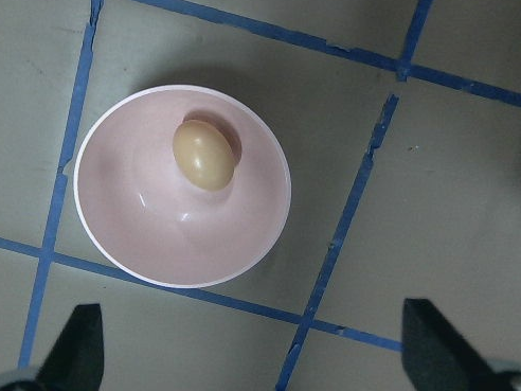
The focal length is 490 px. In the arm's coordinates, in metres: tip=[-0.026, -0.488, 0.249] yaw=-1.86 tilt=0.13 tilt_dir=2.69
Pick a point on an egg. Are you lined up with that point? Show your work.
Egg: at (203, 155)
Spot straight below the gripper: (233, 141)
Error right in the image ~ -0.024 m
Error up in the image ~ -0.005 m
Image right, in the arm's axes = (cos(yaw), sin(yaw)) = (cos(-1.86), sin(-1.86)) = (-0.285, -0.958)
Image up, in the arm's axes = (-sin(yaw), cos(yaw)) = (0.958, -0.285)
Move = error right * image right + error up * image up = -0.024 * (-0.285, -0.958) + (-0.005) * (0.958, -0.285) = (0.002, 0.024) m
Target = tip + move = (-0.026, -0.488) + (0.002, 0.024) = (-0.024, -0.464) m
Distance to move = sqrt(0.002**2 + 0.024**2) = 0.024 m
Lined up (within 0.02 m)? 0.024 >= 0.02, so no
